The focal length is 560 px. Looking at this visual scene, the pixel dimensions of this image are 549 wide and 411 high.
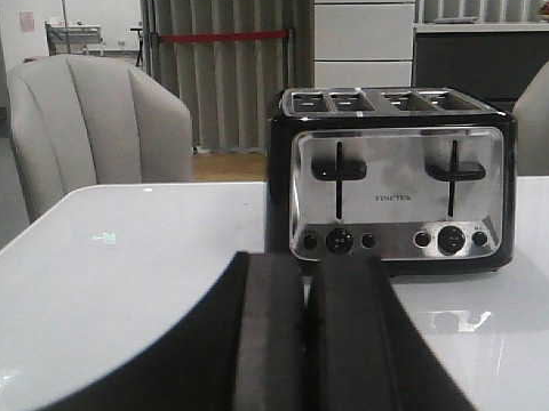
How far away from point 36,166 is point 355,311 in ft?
4.754

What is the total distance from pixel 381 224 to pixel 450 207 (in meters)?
0.072

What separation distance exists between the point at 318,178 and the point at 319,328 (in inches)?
17.99

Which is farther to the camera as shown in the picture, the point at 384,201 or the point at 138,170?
the point at 138,170

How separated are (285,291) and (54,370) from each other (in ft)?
1.378

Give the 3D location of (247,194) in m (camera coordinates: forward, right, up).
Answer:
(0.882, -0.042, 0.017)

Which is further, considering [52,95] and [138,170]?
[138,170]

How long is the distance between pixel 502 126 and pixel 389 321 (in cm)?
49.8

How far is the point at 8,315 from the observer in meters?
0.554

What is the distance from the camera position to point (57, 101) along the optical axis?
150.6cm

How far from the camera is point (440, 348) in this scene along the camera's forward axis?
1.549 feet

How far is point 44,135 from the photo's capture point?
4.785ft

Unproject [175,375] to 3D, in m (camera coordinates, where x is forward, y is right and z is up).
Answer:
(0.075, -0.013, -0.022)

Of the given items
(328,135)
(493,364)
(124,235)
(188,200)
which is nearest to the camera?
(493,364)

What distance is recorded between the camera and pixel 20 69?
1465 millimetres

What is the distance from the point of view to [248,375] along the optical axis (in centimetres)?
8.1

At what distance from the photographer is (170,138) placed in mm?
1641

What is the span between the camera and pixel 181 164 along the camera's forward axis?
1672mm

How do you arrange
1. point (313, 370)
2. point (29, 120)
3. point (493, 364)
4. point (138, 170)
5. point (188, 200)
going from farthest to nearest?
point (138, 170), point (29, 120), point (188, 200), point (493, 364), point (313, 370)

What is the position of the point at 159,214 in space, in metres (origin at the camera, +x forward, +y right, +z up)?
(0.811, -0.163, -0.011)

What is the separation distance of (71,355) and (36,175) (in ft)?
3.394

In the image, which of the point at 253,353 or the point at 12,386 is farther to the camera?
the point at 12,386

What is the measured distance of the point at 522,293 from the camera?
55.9 centimetres
